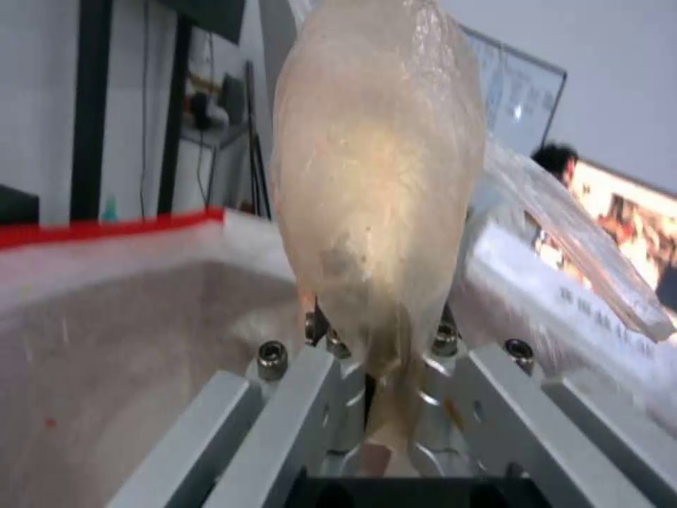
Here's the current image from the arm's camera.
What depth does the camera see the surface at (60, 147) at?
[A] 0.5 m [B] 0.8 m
[B]
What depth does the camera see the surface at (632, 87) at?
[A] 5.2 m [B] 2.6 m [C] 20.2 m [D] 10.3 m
[B]
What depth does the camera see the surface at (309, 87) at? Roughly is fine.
0.1 m
